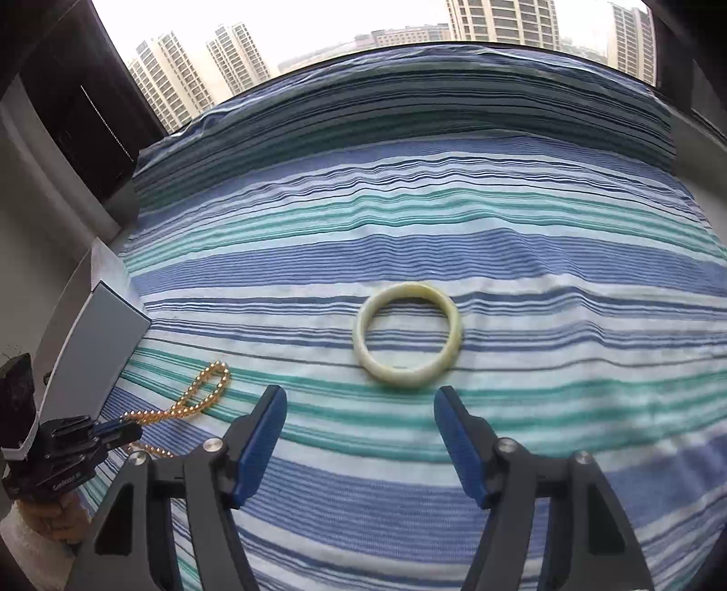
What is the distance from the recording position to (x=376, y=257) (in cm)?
24.8

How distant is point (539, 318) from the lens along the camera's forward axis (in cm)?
17.6

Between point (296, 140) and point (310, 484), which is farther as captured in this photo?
point (296, 140)

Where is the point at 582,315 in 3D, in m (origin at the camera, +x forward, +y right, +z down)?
(0.162, 0.168, 0.002)

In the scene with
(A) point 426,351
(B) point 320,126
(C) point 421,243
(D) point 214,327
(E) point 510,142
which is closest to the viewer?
(A) point 426,351

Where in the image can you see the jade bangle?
(407,340)

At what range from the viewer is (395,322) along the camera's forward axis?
8.28 inches

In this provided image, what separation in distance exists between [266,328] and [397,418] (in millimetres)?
140

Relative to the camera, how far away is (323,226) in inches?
11.50

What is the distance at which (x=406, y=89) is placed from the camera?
298mm

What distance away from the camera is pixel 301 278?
261 millimetres

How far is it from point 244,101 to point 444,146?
1.217ft

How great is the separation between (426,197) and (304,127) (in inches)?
10.08

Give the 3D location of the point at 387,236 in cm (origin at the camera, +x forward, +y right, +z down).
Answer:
(25.7, 2.6, -7.2)

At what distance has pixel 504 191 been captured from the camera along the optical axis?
0.25 meters

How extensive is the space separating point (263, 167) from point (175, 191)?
10.50 inches

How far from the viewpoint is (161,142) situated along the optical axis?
47.0cm

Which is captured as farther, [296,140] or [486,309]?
[296,140]
